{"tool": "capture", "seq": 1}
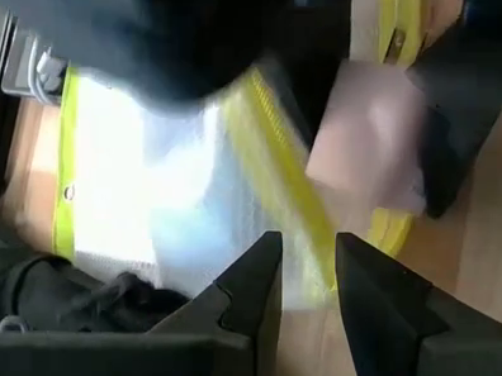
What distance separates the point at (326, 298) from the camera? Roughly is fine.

163 mm

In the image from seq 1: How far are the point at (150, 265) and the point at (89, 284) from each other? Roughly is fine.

34 mm

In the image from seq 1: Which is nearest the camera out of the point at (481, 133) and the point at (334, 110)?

the point at (481, 133)

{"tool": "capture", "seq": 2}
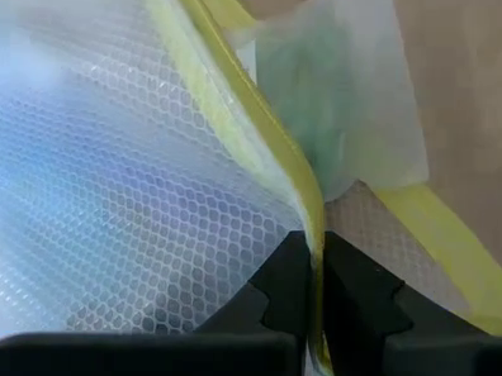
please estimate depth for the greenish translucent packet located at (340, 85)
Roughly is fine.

185 mm

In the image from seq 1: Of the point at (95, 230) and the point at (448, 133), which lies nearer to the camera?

the point at (448, 133)

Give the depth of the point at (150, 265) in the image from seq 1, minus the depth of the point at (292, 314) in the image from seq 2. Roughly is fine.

167 mm

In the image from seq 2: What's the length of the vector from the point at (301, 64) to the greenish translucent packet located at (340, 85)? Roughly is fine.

22 mm

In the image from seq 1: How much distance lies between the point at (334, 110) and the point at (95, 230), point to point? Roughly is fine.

194 mm

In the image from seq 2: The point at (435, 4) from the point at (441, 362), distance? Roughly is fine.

189 mm

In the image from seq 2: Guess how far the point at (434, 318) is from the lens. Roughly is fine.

61 mm

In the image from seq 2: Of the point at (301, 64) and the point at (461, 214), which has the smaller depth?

the point at (461, 214)

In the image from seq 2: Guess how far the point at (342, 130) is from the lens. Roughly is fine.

179 mm

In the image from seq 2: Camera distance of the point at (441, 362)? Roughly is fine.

43 mm

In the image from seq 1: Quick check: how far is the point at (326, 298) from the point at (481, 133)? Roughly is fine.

88 mm

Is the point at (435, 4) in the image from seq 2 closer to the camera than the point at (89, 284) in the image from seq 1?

yes

